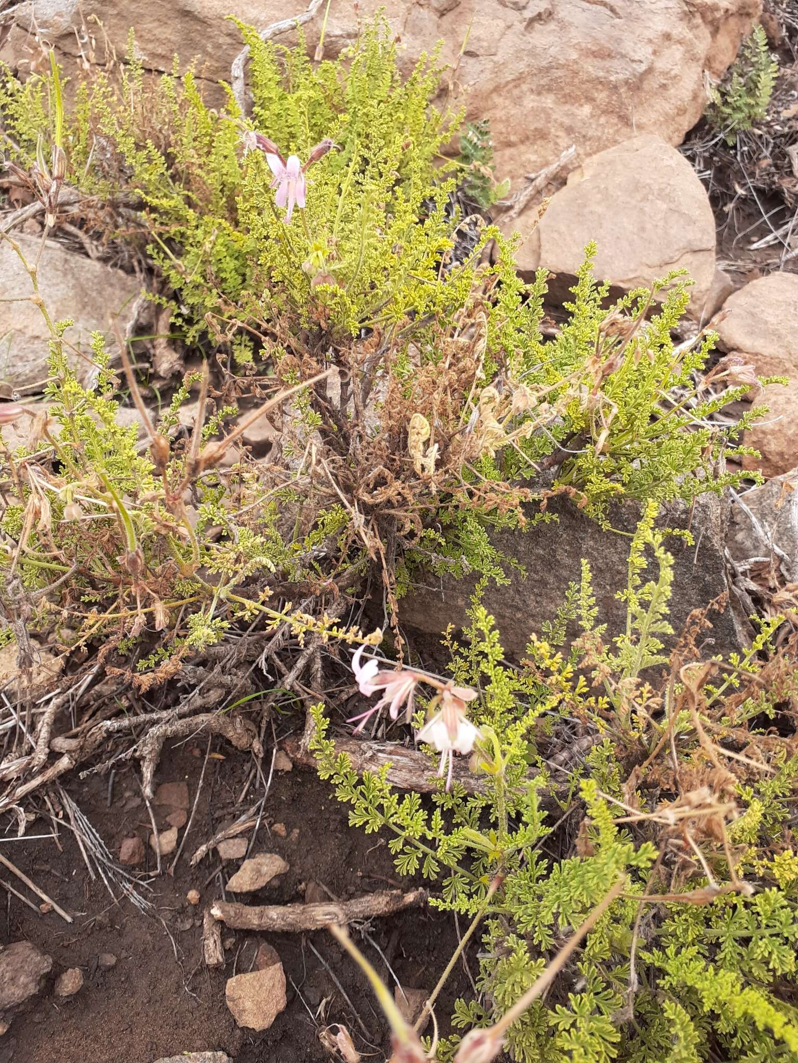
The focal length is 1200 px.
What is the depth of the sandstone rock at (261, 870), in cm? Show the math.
Edges: (227, 891), (281, 856)
Physical size ≈ 2.7 cm
Size in pixels = sqrt((281 - 227)^2 + (891 - 856)^2) = 64 px
Distance from the camera = focal length * physical size / size in pixels = 1200 * 2.7 / 64 = 50.6 cm
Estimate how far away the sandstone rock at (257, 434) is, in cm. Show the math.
Edges: (253, 410), (253, 456)
Physical size ≈ 2.4 cm
Size in pixels = 456 - 410 = 46 px
Distance from the camera = focal length * physical size / size in pixels = 1200 * 2.4 / 46 = 62.6 cm
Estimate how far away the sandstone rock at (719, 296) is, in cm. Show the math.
Edges: (718, 266), (700, 327)
Physical size ≈ 3.9 cm
Size in pixels = sqrt((718 - 700)^2 + (327 - 266)^2) = 64 px
Distance from the camera = focal length * physical size / size in pixels = 1200 * 3.9 / 64 = 73.1 cm
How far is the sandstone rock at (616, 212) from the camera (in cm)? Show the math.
Edges: (515, 227), (715, 227)
Physical size ≈ 11.8 cm
Size in pixels = 715 - 515 = 200 px
Distance from the camera = focal length * physical size / size in pixels = 1200 * 11.8 / 200 = 70.8 cm
